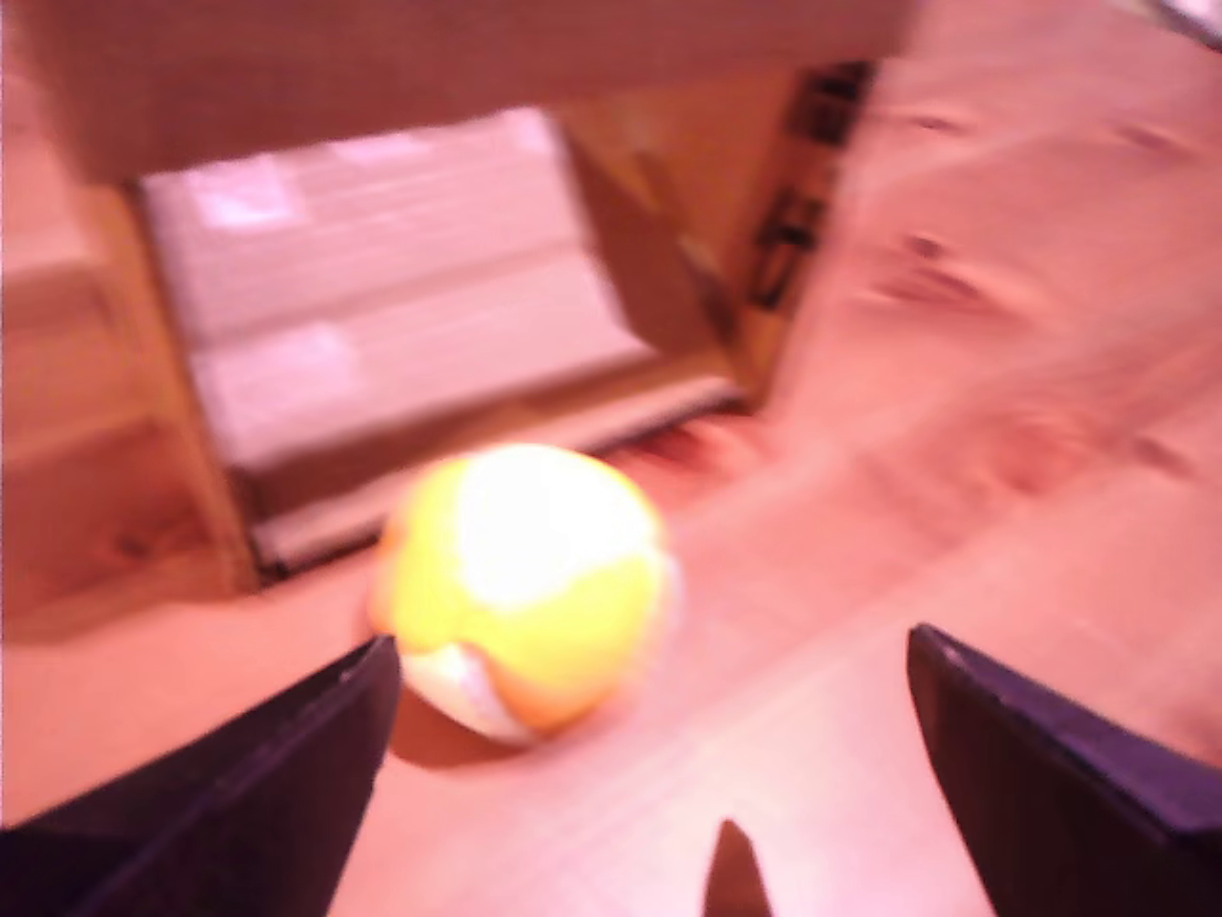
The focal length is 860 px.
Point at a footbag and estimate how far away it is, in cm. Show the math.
Position in the image: (522, 585)
Edge pixels: (460, 457), (587, 716)
Size in the image = √((587 - 460)² + (716 - 457)²) = 288 px
Actual size ≈ 5.6 cm
Depth = focal length · actual size / size in the image = 860 · 5.6 / 288 = 16.7 cm
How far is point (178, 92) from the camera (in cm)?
11.3
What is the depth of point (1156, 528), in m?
0.241
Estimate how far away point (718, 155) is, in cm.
22.5
